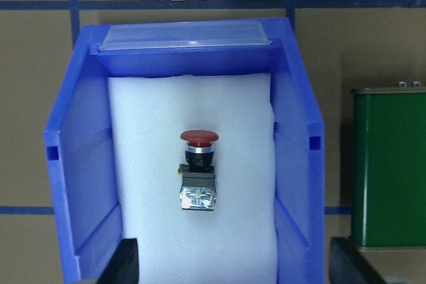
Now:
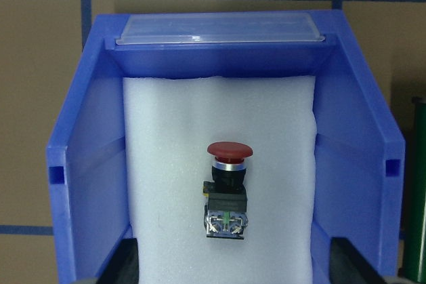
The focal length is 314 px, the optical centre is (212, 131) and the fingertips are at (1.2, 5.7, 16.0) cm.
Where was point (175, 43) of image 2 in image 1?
[148, 48]
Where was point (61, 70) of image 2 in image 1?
[57, 71]
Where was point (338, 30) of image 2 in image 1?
[283, 35]
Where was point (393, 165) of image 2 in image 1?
[315, 141]
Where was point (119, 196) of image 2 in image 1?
[108, 177]
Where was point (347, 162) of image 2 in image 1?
[291, 143]
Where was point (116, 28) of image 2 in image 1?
[99, 36]
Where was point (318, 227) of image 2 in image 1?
[279, 201]
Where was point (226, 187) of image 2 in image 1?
[197, 167]
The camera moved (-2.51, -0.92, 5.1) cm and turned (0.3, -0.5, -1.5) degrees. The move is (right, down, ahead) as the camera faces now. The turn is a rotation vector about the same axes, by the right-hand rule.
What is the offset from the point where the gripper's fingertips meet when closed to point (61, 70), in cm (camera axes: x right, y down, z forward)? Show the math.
Match in image 1: (57, 71)
Lens distortion: small
With the camera's turn undone = (57, 71) rotated by (-0.3, 0.5, 1.5) degrees = (62, 69)
Shift in x = 62 − 61 = 1 px, too small to triangulate
Depth ≈ 30.6 cm
Right of the camera = (x − centre x) × depth ÷ focal length = (61 − 212) × 30.6 ÷ 314 = -14.7 cm
Down from the camera = (y − centre y) × depth ÷ focal length = (70 − 131) × 30.6 ÷ 314 = -5.9 cm
Offset = (right, down, depth) − fingertips = (-14.7, -5.9, 30.6) − (1.2, 5.7, 16.0) = (-15.9, -11.6, 14.6) cm
Between the fingers? no
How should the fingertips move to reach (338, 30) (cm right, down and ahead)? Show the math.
Match in image 1: (283, 35)
Lens distortion: small
With the camera's turn undone = (283, 35) rotated by (-0.3, 0.5, 1.5) degrees = (288, 39)
Shift in x = 288 − 338 = -50 px
Pixels from centre = 288 − 212 = 76 px
Depth = (focal length × move right − pixels from centre × move ahead) ÷ shift = (314 × (-2.51) − 76 × 5.1) ÷ (-50) = (-788.14 − 387.6) ÷ (-50) = -1175.74 ÷ (-50) = 23.5 cm
Right of the camera = (x − centre x) × depth ÷ focal length = (338 − 212) × 23.5 ÷ 314 = 9.4 cm
Down from the camera = (y − centre y) × depth ÷ focal length = (30 − 131) × 23.5 ÷ 314 = -7.6 cm
Offset = (right, down, depth) − fingertips = (9.4, -7.6, 23.5) − (1.2, 5.7, 16.0) = (8.2, -13.3, 7.5) cm
Between the fingers? no
